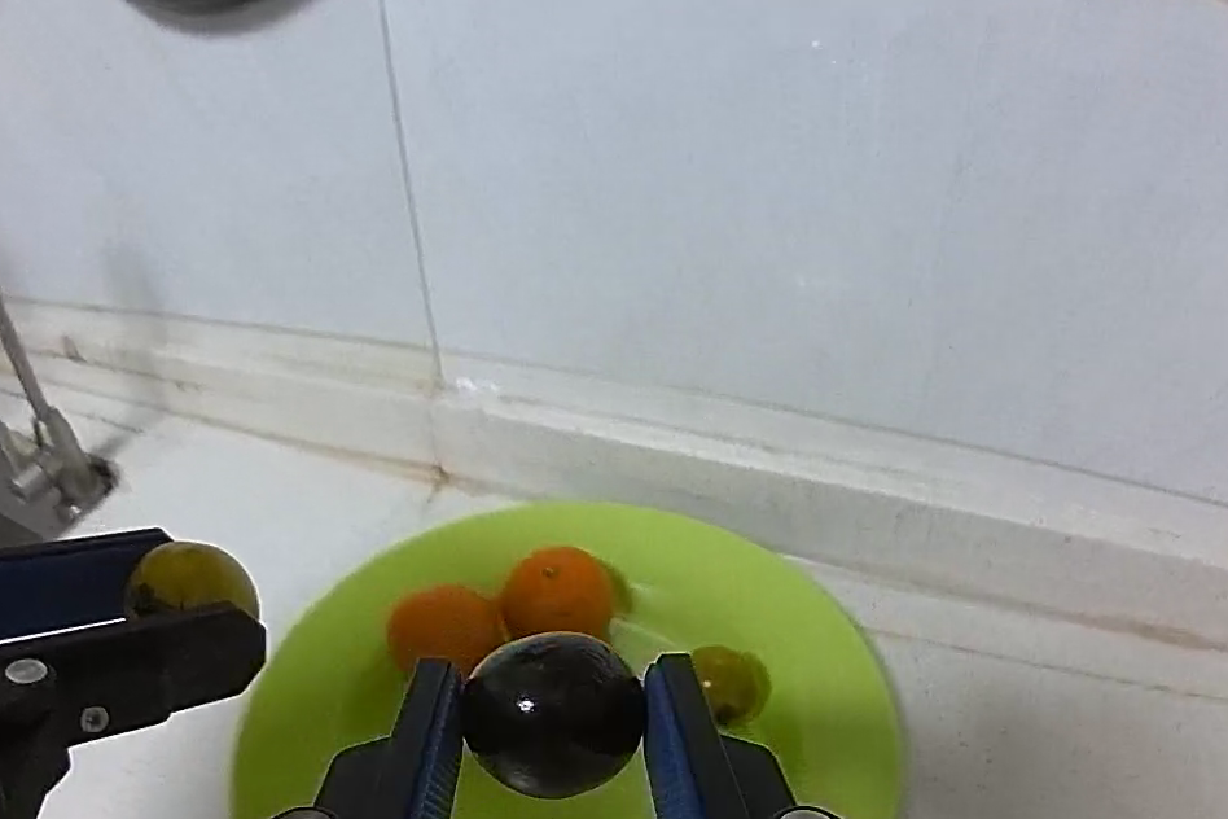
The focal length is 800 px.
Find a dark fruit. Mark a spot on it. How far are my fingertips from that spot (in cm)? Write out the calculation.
Where the fingertips would meet: at (557, 685), depth: about 12.9 cm
Dark fruit: at (551, 715), depth: about 11.2 cm
Forward = object depth - fingertip depth = 11.2 - 12.9 = -1.7 cm
Right of the fingertips: about -0.1 cm
Down from the fingertips: about 0.0 cm
Total distance = sqrt(forward^2 + right^2 + down^2) = sqrt((-1.7)^2 + (-0.1)^2 + 0.0^2) = 1.7 cm
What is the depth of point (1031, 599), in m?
0.283
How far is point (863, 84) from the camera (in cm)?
21.8
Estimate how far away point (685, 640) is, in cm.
28.8
